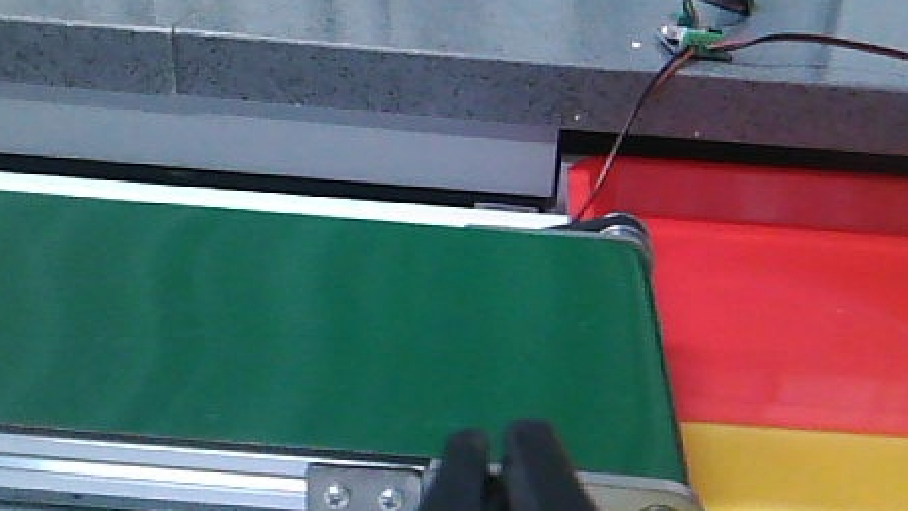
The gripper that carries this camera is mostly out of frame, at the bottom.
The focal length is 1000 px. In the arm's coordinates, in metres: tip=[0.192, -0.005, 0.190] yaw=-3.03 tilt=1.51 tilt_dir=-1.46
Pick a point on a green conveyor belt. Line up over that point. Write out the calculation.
Green conveyor belt: pixel (7, 307)
Where the gripper would land: below the picture
Error right in the picture: about -0.166 m
Error up in the picture: about 0.208 m
Picture right, in the arm's axes = (cos(yaw), sin(yaw)) = (cos(-3.03), sin(-3.03)) = (-0.994, -0.111)
Picture up, in the arm's axes = (-sin(yaw), cos(yaw)) = (0.111, -0.994)
Move = error right * picture right + error up * picture up = -0.166 * (-0.994, -0.111) + 0.208 * (0.111, -0.994) = (0.188, -0.188) m
Goal = tip + move = (0.192, -0.005) + (0.188, -0.188) = (0.380, -0.193) m
Length of the move = sqrt(0.188^2 + (-0.188)^2) = 0.266 m
Lined up already (within 0.02 m)? 0.266 >= 0.02, so no
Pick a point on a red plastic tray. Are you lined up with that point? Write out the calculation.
Red plastic tray: pixel (831, 301)
Where the gripper would land: below the picture
Error right in the picture: about 0.180 m
Error up in the picture: about 0.373 m
Picture right, in the arm's axes = (cos(yaw), sin(yaw)) = (cos(-3.03), sin(-3.03)) = (-0.994, -0.111)
Picture up, in the arm's axes = (-sin(yaw), cos(yaw)) = (0.111, -0.994)
Move = error right * picture right + error up * picture up = 0.180 * (-0.994, -0.111) + 0.373 * (0.111, -0.994) = (-0.138, -0.391) m
Goal = tip + move = (0.192, -0.005) + (-0.138, -0.391) = (0.054, -0.396) m
Length of the move = sqrt((-0.138)^2 + (-0.391)^2) = 0.415 m
Lined up (within 0.02 m)? 0.415 >= 0.02, so no
